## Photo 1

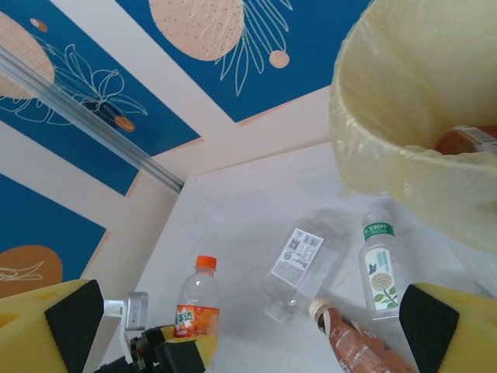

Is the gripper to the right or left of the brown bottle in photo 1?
left

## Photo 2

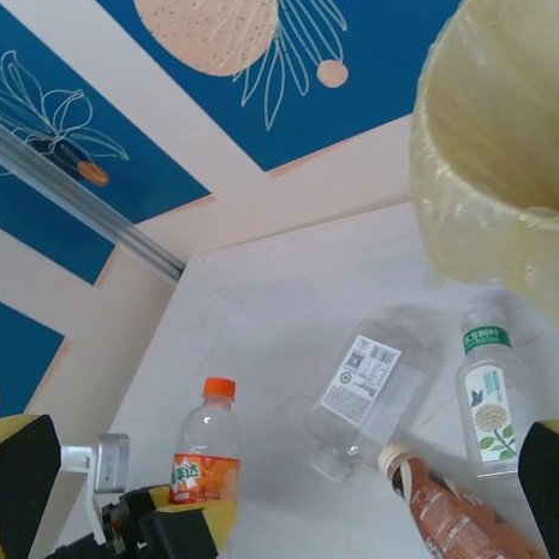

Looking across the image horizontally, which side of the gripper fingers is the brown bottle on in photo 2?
right

